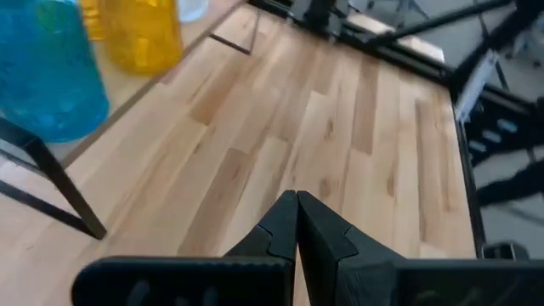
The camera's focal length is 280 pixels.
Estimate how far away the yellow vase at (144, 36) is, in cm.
23.5
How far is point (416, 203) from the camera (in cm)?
43.8
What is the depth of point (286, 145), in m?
0.436
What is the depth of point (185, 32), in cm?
29.7
